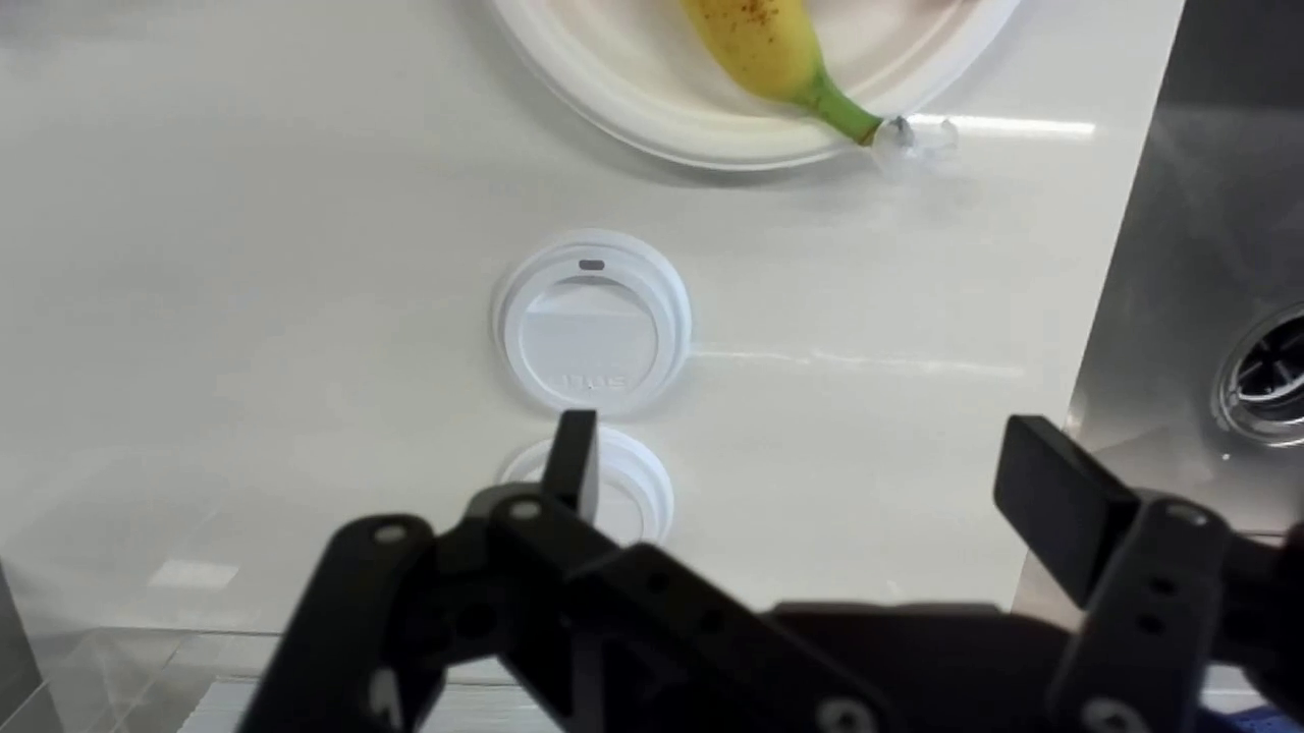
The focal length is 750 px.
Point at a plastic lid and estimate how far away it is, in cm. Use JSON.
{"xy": [591, 301], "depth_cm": 33.3}
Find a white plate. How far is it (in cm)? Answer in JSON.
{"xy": [617, 54], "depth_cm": 29.5}
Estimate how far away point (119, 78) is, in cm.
30.6
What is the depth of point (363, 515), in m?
0.396
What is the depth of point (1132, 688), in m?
0.072
